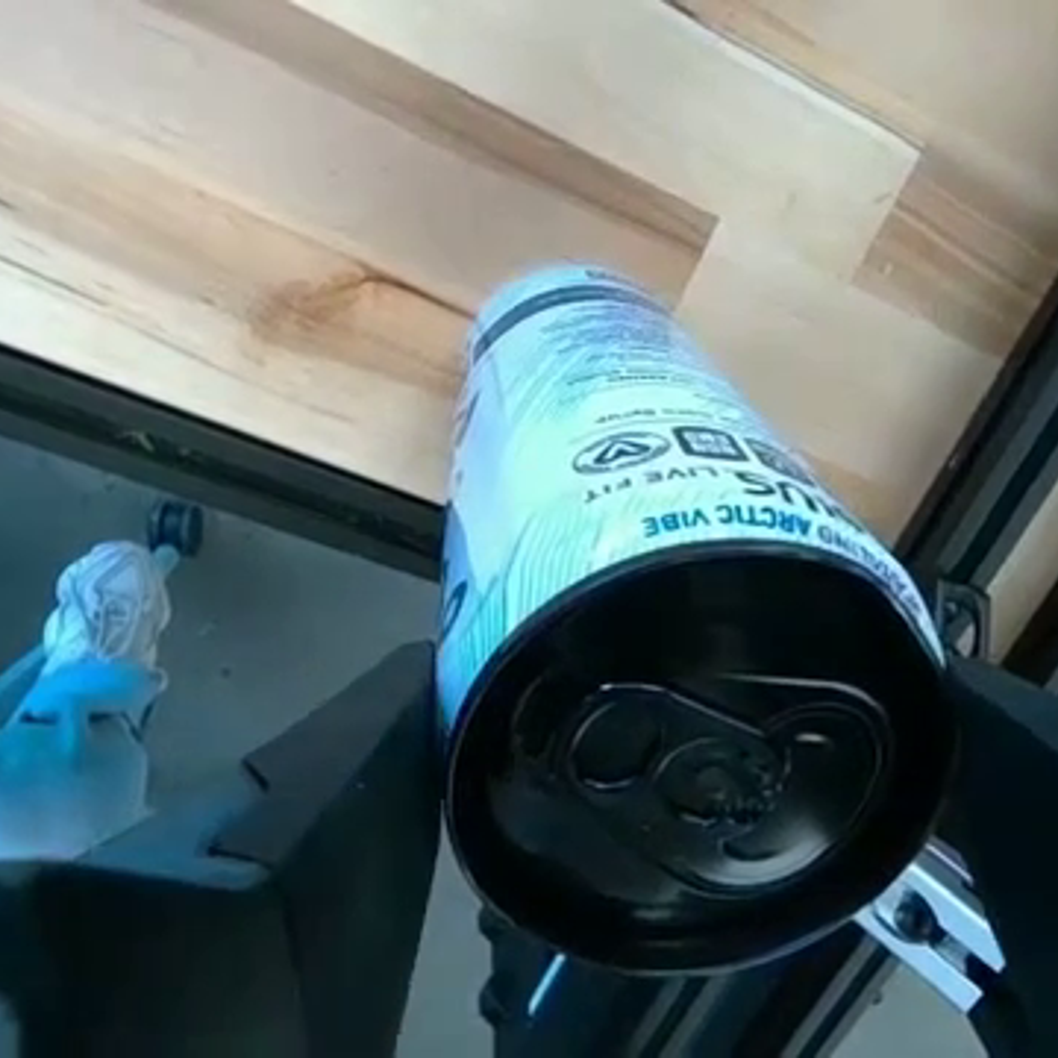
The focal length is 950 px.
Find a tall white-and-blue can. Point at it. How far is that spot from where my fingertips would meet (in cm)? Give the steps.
Where the fingertips would meet: pixel (714, 693), depth ≈ 10.9 cm
Tall white-and-blue can: pixel (653, 559), depth ≈ 8.6 cm
Forward = object depth - fingertip depth = 8.6 - 10.9 = -2.3 cm
Right of the fingertips ≈ -0.8 cm
Down from the fingertips ≈ -1.6 cm
Distance = √(forward² + right² + down²) = √((-2.3)² + (-0.8)² + (-1.6)²) = 2.9 cm
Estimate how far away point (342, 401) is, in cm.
23.7
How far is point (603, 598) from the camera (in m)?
0.090
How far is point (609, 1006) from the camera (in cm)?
34.9
